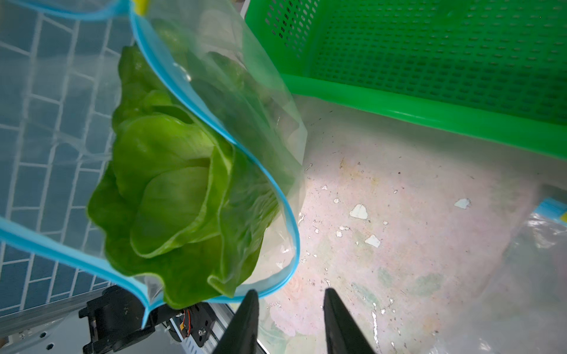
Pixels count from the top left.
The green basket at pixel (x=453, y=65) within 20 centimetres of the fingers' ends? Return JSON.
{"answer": false}
